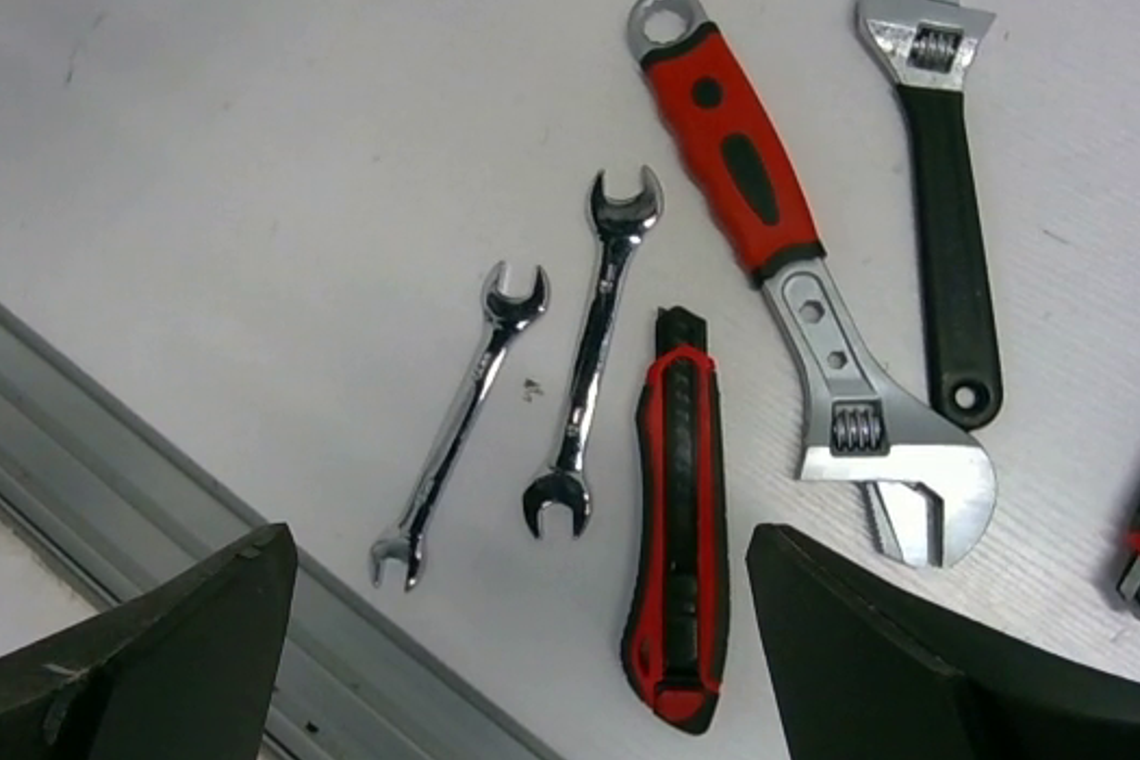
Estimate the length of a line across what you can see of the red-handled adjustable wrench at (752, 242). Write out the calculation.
Actual span ≈ 24.0 cm
Opposite edges: (630, 48), (953, 560)
Span in pixels = √((953 - 630)² + (560 - 48)²) = 605 px
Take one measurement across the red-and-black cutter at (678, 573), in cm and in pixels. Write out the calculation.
Actual span ≈ 15.5 cm
Opposite edges: (669, 725), (696, 315)
Span in pixels = √((696 - 669)² + (725 - 315)²) = 411 px
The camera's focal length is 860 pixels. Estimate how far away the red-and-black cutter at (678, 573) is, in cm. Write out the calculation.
Depth = focal length · actual span / span in pixels = 860 · 15.5 / 411 = 32.4 cm
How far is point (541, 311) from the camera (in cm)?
35.8
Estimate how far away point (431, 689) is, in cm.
35.6
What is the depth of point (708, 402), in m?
0.325
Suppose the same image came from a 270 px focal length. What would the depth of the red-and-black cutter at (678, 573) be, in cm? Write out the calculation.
Depth = focal length · actual span / span in pixels = 270 · 15.5 / 411 = 10.2 cm
